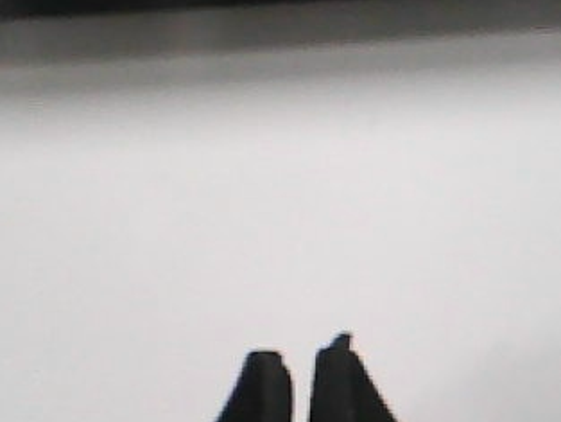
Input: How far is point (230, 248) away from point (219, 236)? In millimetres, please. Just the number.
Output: 10
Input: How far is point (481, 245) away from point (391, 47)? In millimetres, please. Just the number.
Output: 130
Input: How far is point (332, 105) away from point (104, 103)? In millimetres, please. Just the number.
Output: 132
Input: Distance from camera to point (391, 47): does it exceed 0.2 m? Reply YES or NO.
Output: YES
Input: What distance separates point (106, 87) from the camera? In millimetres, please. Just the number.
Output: 509
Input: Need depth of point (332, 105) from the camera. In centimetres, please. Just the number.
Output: 51.2
